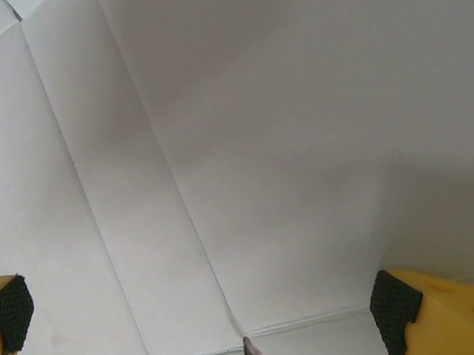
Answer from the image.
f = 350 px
State the lateral offset of the point at (223, 165) with respect to the gripper tips. Tell me briefly. -> 0.007m right, approximately.
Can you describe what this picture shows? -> A close view of a pale grey-white surface with long crease lines across it, with yellow and black gripper fingers poking in at the lower left and right edges.
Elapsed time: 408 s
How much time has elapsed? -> 408 seconds have elapsed.
What is the forward (approach-axis) distance from the jaw tips to the point at (223, 165)? Tell me briefly. -> 0.035m in the pointing direction.
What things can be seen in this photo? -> A creased whitish surface, parts of two yellow and black gripper fingers, and a small dark tip at the bottom edge.
